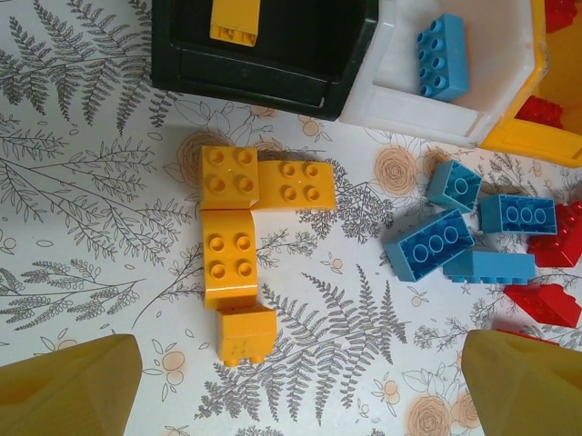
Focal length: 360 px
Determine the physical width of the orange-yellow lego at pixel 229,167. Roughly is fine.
About 3 centimetres across.
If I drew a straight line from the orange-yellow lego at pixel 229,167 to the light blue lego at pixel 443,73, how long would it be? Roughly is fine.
Estimated: 19 centimetres.
